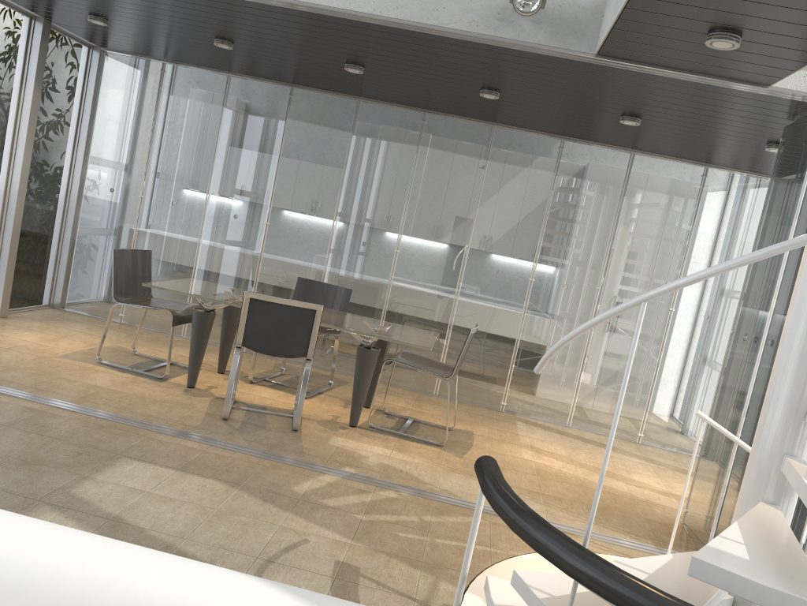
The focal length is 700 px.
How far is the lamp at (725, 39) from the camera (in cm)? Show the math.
Endpoints: (706, 38), (740, 43)
Real size ≈ 15.6 cm
Size in pixels = √((740 − 706)² + (43 − 38)²) = 34 px
Depth = focal length × real size / size in pixels = 700 × 15.6 / 34 = 321.2 cm
